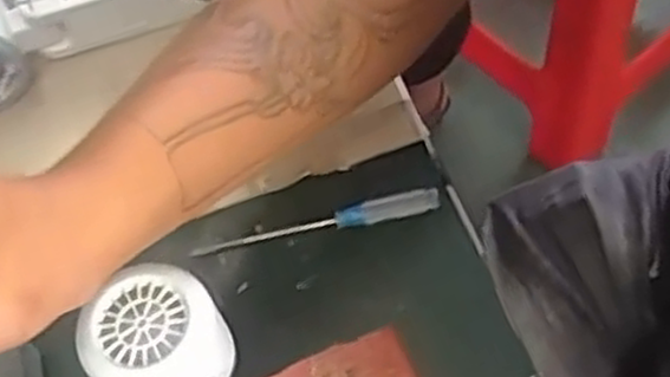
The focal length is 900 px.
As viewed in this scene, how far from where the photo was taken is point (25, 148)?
0.513 metres

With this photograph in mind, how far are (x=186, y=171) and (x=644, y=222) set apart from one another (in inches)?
14.01

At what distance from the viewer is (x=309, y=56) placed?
1.193ft

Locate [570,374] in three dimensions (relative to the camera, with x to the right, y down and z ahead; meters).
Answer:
(0.147, 0.117, 0.563)

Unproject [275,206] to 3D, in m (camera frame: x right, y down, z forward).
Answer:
(-0.031, 0.009, 0.462)

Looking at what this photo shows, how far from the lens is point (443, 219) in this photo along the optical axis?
463 millimetres

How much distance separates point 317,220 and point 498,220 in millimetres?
216

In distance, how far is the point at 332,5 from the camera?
0.370 metres

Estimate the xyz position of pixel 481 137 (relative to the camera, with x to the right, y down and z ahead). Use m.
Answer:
(0.208, -0.071, 1.286)

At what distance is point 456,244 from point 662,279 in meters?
0.163

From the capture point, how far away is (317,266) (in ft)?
1.490

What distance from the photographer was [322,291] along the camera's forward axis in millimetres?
450

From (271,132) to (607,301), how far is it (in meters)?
0.305

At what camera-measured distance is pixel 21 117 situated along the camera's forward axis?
51.4 centimetres

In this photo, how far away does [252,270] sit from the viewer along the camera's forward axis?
450 mm

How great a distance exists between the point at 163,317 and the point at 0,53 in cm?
20.6

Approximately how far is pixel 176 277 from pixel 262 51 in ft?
0.328

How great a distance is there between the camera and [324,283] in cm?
45.1
